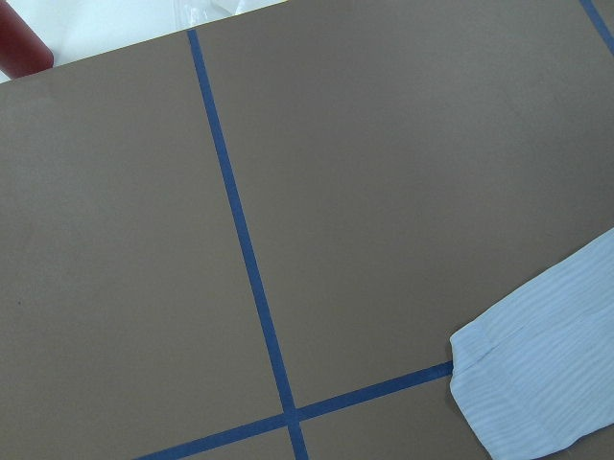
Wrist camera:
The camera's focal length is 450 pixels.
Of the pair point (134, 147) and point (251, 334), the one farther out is point (134, 147).
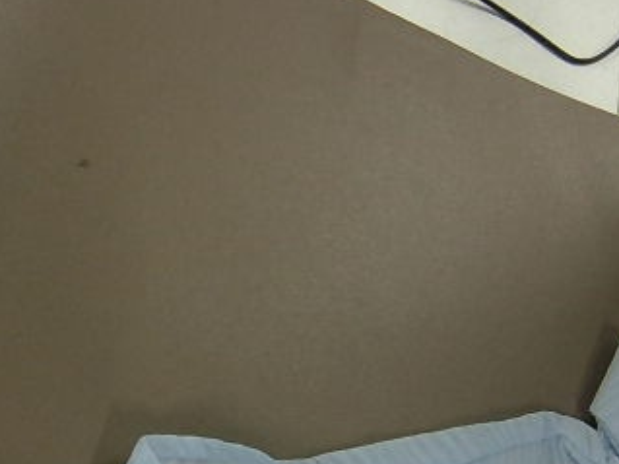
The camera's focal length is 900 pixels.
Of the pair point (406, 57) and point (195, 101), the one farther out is point (406, 57).
